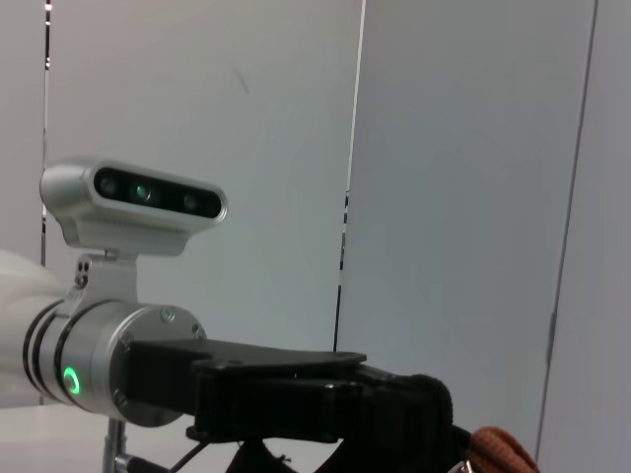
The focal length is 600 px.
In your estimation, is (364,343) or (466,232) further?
(364,343)

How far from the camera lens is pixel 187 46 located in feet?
2.616

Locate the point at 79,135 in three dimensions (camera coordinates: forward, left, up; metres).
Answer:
(0.764, 0.308, 0.130)

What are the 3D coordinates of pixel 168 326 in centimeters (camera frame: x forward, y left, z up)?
(25.7, 6.6, -3.8)

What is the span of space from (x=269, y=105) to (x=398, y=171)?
0.678ft

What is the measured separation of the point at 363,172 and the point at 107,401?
2.289ft

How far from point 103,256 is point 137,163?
21.59 inches

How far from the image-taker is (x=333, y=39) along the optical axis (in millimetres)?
873

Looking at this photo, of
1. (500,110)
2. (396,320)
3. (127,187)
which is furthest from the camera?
(396,320)

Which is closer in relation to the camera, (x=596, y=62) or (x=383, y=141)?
(x=596, y=62)

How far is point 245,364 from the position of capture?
194mm

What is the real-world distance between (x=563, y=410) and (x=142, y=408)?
17.55 inches

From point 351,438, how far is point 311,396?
0.018 meters

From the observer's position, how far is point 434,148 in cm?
76.4

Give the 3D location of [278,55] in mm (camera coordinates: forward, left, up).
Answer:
(845, 62, 257)

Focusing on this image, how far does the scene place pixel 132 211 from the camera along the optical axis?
0.256 metres

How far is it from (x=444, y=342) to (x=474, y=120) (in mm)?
268

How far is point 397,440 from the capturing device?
181 millimetres

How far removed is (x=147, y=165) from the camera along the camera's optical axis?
0.800 m

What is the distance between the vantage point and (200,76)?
80.9 cm

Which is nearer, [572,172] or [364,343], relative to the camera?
[572,172]

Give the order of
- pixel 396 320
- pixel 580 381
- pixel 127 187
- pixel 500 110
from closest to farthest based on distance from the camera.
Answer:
pixel 127 187
pixel 580 381
pixel 500 110
pixel 396 320

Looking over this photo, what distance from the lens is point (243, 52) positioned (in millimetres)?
826
